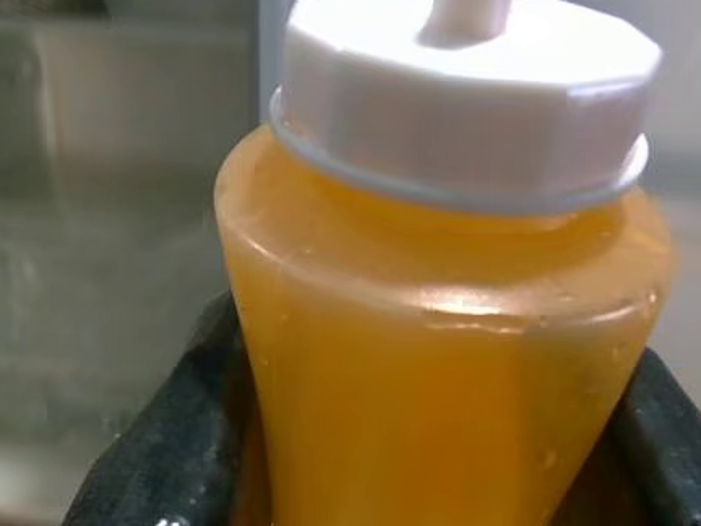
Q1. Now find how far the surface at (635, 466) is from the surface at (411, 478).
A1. 2.1 centimeters

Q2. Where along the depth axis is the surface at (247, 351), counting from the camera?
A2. 6.8 centimeters

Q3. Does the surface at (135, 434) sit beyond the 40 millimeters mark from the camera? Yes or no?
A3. yes

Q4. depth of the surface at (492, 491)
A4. 6.6 centimeters

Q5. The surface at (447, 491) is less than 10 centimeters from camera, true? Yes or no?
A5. yes

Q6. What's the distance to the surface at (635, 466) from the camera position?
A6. 5.9 centimeters

